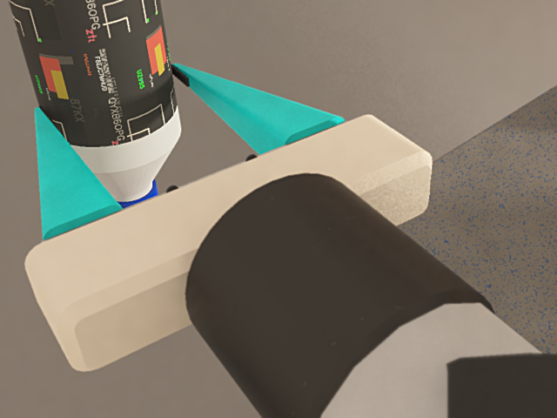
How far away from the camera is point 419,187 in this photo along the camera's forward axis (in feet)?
0.920

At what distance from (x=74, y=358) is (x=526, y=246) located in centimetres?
47.5

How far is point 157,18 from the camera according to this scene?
33.7cm

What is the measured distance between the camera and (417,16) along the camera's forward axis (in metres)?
1.788

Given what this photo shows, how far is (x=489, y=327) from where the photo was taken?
18.7cm

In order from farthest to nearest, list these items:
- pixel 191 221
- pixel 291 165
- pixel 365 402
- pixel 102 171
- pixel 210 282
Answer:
pixel 102 171 > pixel 291 165 > pixel 191 221 > pixel 210 282 > pixel 365 402

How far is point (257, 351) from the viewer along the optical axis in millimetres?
204

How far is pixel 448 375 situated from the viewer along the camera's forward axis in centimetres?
17.0

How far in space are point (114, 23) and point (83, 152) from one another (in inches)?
2.67

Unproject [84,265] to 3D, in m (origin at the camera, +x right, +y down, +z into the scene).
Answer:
(-0.062, 0.018, 0.236)

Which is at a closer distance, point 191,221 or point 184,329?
point 191,221

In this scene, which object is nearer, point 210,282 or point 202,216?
point 210,282

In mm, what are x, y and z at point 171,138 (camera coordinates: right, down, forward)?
(-54, -35, 369)

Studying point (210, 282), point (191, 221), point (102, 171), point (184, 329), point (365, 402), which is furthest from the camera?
point (184, 329)

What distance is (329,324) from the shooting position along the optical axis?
18.9cm

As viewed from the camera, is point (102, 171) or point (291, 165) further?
point (102, 171)

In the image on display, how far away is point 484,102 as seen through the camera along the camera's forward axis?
5.508 ft

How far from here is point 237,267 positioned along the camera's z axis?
21.6 centimetres

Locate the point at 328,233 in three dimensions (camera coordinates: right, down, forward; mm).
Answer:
(14, 7, 210)

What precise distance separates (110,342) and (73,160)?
0.307ft

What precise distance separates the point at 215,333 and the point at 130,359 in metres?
1.415

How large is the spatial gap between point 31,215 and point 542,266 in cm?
138.5

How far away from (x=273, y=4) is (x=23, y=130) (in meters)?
0.703
